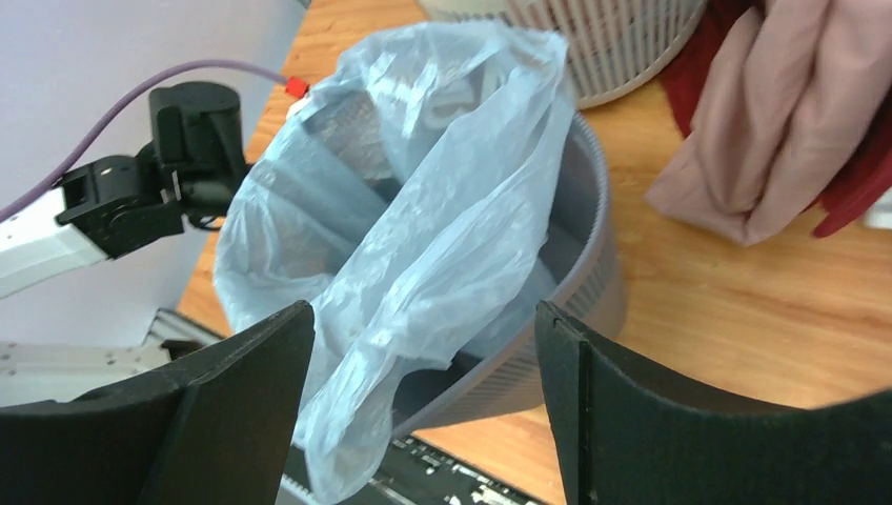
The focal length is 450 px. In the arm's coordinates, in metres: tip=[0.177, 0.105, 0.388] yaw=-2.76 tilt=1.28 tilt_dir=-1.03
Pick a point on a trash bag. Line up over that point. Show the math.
Trash bag: at (442, 210)
Where the gripper would land: (517, 351)
Offset right in the image ≈ -0.023 m
Offset up in the image ≈ 0.066 m
Image right, in the arm's axes = (cos(yaw), sin(yaw)) = (cos(-2.76), sin(-2.76)) = (-0.928, -0.372)
Image up, in the arm's axes = (-sin(yaw), cos(yaw)) = (0.372, -0.928)
Move = offset right × image right + offset up × image up = -0.023 × (-0.928, -0.372) + 0.066 × (0.372, -0.928) = (0.046, -0.053) m
Goal = tip + move = (0.177, 0.105) + (0.046, -0.053) = (0.223, 0.052) m
Distance to move = √(0.046² + (-0.053)²) = 0.070 m
Lined up before moving (within 0.02 m)? 0.070 ≥ 0.02, so no
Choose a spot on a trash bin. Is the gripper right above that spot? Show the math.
Trash bin: at (594, 263)
Where the gripper would land: (517, 351)
Offset right in the image ≈ 0.043 m
Offset up in the image ≈ 0.039 m
Image right, in the arm's axes = (cos(yaw), sin(yaw)) = (cos(-2.76), sin(-2.76)) = (-0.928, -0.372)
Image up, in the arm's axes = (-sin(yaw), cos(yaw)) = (0.372, -0.928)
Move = offset right × image right + offset up × image up = 0.043 × (-0.928, -0.372) + 0.039 × (0.372, -0.928) = (-0.025, -0.052) m
Goal = tip + move = (0.177, 0.105) + (-0.025, -0.052) = (0.152, 0.053) m
Distance to move = √((-0.025)² + (-0.052)²) = 0.058 m
Lined up (within 0.02 m)? 0.058 ≥ 0.02, so no
